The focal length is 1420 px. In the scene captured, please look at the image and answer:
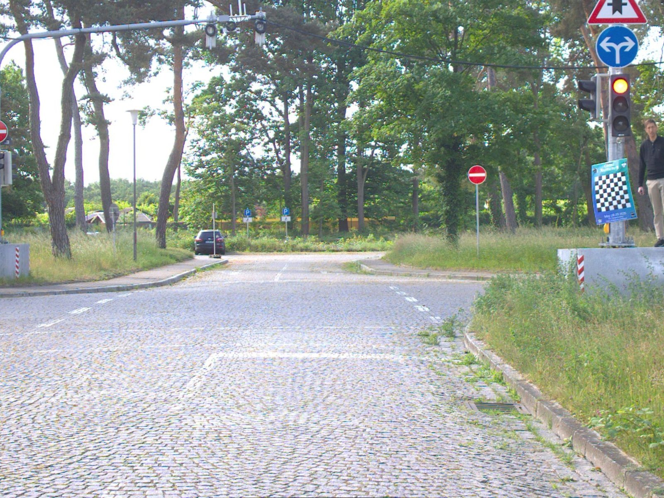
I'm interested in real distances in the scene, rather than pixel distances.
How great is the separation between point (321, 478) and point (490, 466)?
140cm

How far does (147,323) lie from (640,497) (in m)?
14.6

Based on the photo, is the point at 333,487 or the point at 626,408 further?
the point at 626,408

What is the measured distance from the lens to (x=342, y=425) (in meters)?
10.9

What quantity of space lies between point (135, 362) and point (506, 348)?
13.8 feet

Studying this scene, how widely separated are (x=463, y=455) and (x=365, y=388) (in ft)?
12.3

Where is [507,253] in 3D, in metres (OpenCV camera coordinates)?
(5.50, 0.13, 44.64)

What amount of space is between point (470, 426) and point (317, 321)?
35.9 ft

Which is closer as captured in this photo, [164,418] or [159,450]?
[159,450]

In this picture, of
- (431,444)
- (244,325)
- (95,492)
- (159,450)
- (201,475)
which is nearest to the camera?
(95,492)

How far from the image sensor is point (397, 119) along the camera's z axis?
50874mm

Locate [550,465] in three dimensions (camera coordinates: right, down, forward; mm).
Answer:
(1491, 1468, 9715)

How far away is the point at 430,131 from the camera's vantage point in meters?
48.8

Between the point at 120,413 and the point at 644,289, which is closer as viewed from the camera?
the point at 120,413

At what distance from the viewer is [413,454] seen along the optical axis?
9.59m

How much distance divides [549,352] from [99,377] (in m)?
4.58

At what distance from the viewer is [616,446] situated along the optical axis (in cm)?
993

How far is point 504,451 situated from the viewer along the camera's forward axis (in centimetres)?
1002

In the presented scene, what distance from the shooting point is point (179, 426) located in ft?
34.8

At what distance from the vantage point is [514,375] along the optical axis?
568 inches

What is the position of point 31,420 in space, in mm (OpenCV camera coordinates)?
(-2381, 1348, 11238)

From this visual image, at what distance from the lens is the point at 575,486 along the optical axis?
8.97m

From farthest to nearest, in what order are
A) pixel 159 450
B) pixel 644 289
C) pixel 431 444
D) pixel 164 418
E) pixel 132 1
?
pixel 132 1
pixel 644 289
pixel 164 418
pixel 431 444
pixel 159 450
